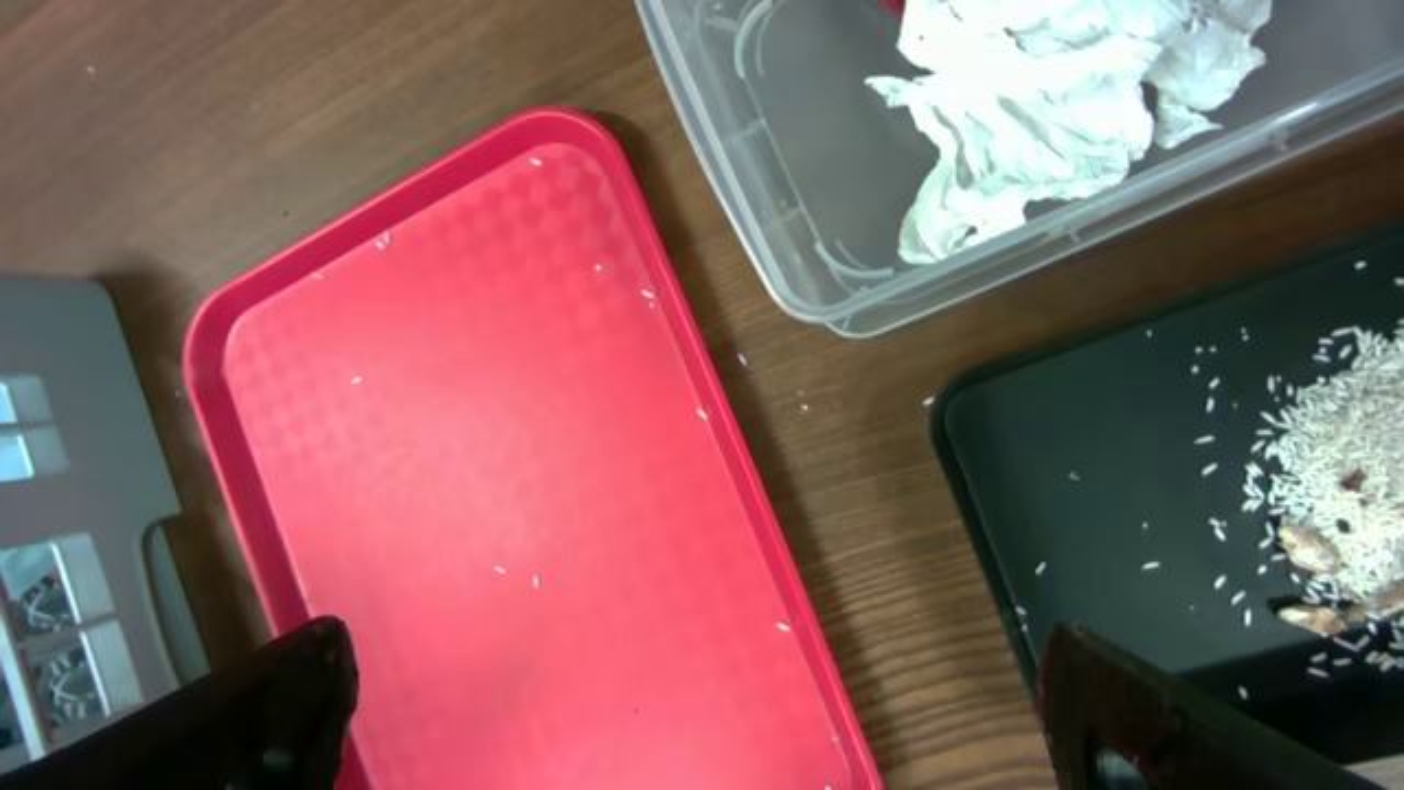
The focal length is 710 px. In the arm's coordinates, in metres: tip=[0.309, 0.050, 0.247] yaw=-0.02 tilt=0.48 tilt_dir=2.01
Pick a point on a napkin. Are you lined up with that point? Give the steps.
Napkin: pixel (1054, 99)
Going straight down, the gripper lands at: (817, 464)
Offset right in the picture: about 0.099 m
Offset up in the picture: about 0.157 m
Picture right, in the arm's axes = (cos(yaw), sin(yaw)) = (cos(-0.02), sin(-0.02)) = (1.000, -0.020)
Picture up, in the arm's axes = (-sin(yaw), cos(yaw)) = (0.020, 1.000)
Move = offset right * picture right + offset up * picture up = 0.099 * (1.000, -0.020) + 0.157 * (0.020, 1.000) = (0.102, 0.155) m
New position = tip + move = (0.309, 0.050) + (0.102, 0.155) = (0.411, 0.205) m
Length of the move = sqrt(0.102^2 + 0.155^2) = 0.186 m
Lined up (within 0.02 m)? 0.186 >= 0.02, so no
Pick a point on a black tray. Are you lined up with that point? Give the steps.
Black tray: pixel (1095, 527)
Going straight down, the gripper lands at: (817, 464)
Offset right in the picture: about 0.123 m
Offset up in the picture: about -0.026 m
Picture right, in the arm's axes = (cos(yaw), sin(yaw)) = (cos(-0.02), sin(-0.02)) = (1.000, -0.020)
Picture up, in the arm's axes = (-sin(yaw), cos(yaw)) = (0.020, 1.000)
Move = offset right * picture right + offset up * picture up = 0.123 * (1.000, -0.020) + (-0.026) * (0.020, 1.000) = (0.122, -0.028) m
New position = tip + move = (0.309, 0.050) + (0.122, -0.028) = (0.431, 0.022) m
Length of the move = sqrt(0.122^2 + (-0.028)^2) = 0.125 m
Lined up (within 0.02 m)? 0.125 >= 0.02, so no
